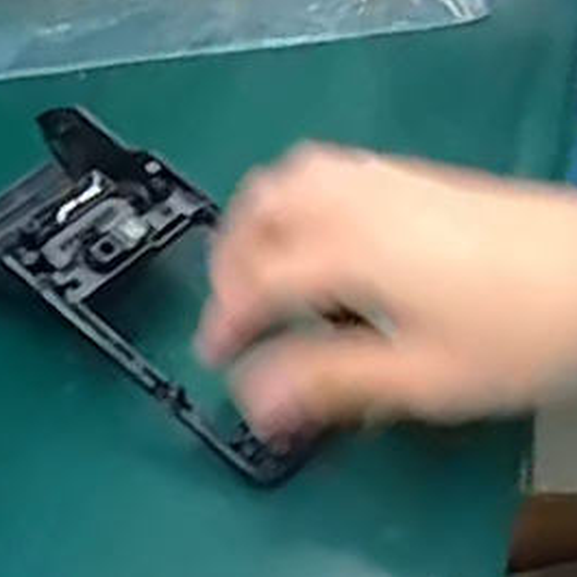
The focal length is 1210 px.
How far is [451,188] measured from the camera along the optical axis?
378 millimetres

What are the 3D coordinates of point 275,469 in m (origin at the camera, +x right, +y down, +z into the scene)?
(-0.004, 0.057, 0.393)

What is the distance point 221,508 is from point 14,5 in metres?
0.323

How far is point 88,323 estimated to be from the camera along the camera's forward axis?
0.412m

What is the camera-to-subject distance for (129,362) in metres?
0.409

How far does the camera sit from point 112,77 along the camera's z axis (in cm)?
56.7

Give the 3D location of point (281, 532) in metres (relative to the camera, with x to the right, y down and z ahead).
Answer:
(-0.002, 0.075, 0.383)

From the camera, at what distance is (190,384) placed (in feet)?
1.365

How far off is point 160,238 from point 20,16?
215mm

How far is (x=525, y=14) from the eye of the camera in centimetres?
57.5

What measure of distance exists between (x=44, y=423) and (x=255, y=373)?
3.64 inches

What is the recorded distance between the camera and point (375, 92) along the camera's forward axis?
56.1 centimetres

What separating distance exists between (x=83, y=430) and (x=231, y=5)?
0.871 feet

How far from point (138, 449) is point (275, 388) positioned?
0.066 meters

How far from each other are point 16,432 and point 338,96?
229 millimetres

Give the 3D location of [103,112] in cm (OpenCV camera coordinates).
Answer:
(-8.6, -8.2, 56.8)

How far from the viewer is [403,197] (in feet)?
1.253

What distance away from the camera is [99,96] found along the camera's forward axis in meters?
0.567
